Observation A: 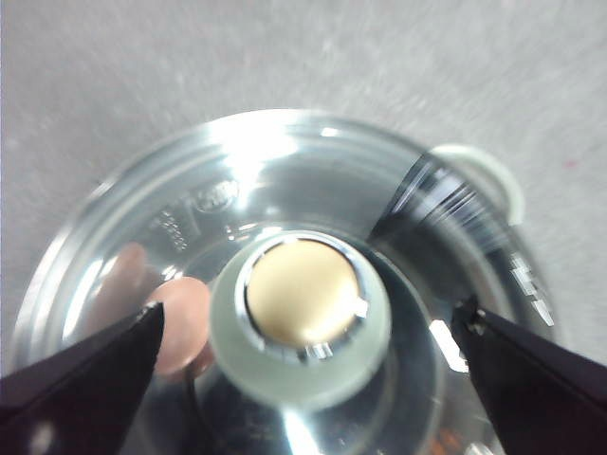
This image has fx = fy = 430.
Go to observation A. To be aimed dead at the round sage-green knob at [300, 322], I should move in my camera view down.
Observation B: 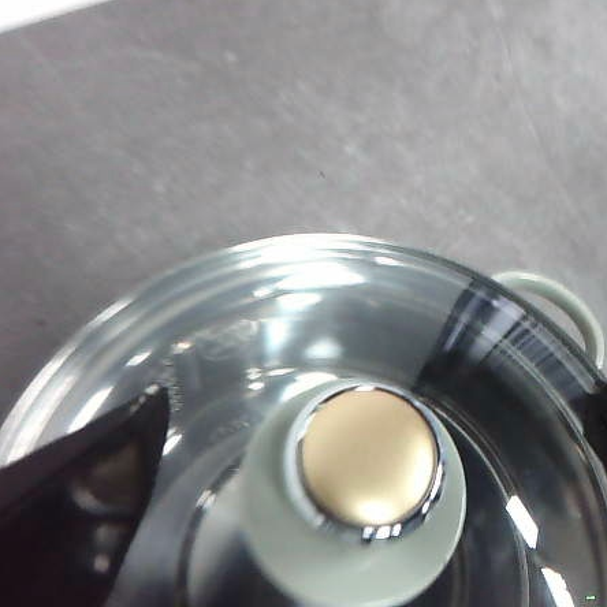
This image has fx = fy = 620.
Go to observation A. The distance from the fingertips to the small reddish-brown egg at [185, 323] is 0.154 m.
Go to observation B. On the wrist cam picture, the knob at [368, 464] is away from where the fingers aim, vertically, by 0.044 m down.
